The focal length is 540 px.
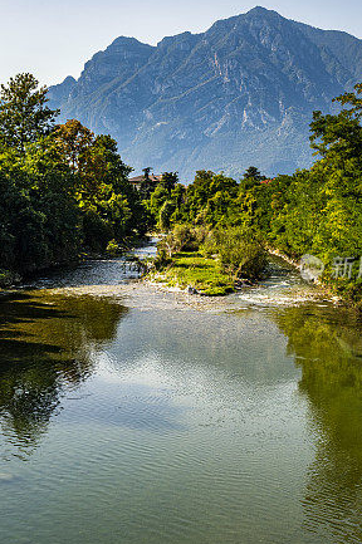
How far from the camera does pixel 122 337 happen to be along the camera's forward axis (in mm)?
28822

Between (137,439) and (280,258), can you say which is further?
(280,258)

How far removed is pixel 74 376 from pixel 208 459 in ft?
28.0

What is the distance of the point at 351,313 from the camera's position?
37777 millimetres

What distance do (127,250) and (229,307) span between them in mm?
40443

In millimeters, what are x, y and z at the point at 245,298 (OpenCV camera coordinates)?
(5004, 2041, 42098)

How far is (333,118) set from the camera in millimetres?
43538

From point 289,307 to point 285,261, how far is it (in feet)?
102

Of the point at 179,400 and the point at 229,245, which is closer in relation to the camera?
the point at 179,400

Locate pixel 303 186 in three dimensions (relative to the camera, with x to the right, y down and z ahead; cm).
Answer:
(1353, -949, 6000)

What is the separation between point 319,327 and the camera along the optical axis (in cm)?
3329

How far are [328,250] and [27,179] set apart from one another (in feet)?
98.3

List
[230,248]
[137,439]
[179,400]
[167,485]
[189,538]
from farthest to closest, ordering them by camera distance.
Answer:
[230,248] > [179,400] > [137,439] > [167,485] > [189,538]

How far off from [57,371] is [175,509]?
11209 mm

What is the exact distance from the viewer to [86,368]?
74.6 ft

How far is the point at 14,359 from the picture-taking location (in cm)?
2340

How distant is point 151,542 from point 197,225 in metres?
65.2

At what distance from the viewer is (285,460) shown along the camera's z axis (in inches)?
595

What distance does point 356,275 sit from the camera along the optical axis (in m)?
33.3

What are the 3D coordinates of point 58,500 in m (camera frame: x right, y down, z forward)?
(-2.82, 5.24, 12.29)

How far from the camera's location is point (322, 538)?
37.9 feet

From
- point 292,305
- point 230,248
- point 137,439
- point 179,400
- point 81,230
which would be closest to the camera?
point 137,439

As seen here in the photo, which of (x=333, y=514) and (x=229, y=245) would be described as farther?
(x=229, y=245)
